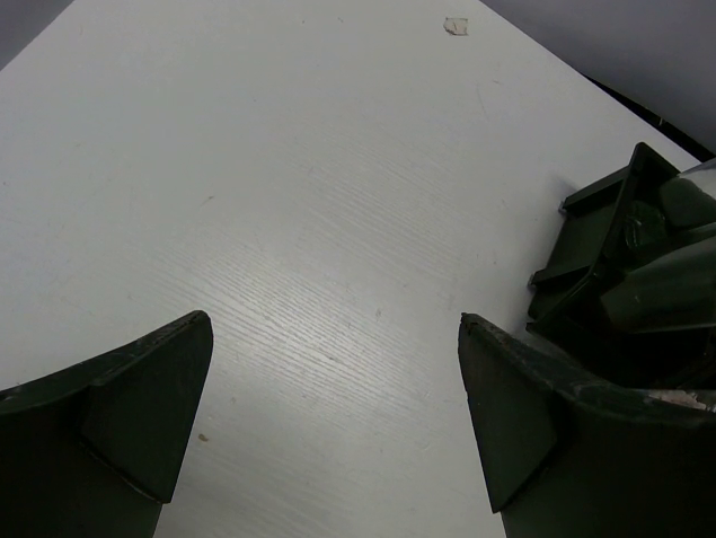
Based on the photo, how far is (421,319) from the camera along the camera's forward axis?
356 millimetres

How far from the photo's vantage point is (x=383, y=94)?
0.400m

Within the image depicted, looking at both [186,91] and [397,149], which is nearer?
[186,91]

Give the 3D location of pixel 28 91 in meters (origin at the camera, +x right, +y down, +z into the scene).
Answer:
(-0.233, -0.126, 0.306)

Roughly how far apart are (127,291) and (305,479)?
176 millimetres

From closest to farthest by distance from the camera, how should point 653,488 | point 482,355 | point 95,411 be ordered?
point 653,488, point 95,411, point 482,355

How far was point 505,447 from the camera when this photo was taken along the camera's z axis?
104 mm

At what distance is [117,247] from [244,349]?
0.365 ft

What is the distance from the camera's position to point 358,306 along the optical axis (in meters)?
0.342

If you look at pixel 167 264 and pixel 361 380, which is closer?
pixel 167 264

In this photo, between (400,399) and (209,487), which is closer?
(209,487)

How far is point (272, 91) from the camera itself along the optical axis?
14.41 inches

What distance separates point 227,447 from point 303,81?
0.966ft

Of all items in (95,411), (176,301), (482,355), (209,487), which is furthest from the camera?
(176,301)

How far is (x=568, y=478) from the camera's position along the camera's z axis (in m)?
0.075

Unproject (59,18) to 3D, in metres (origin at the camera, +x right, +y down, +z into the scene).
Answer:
(-0.225, -0.188, 0.326)

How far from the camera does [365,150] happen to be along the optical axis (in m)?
0.379

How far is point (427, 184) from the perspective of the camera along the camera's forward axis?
39.0cm

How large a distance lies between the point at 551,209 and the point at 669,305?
0.149m

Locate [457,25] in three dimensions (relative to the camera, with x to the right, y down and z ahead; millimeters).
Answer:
(100, -246, 448)

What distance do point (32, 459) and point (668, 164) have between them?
1.460ft

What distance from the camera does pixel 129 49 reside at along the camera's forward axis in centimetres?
33.7

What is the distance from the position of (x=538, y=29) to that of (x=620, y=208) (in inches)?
10.19
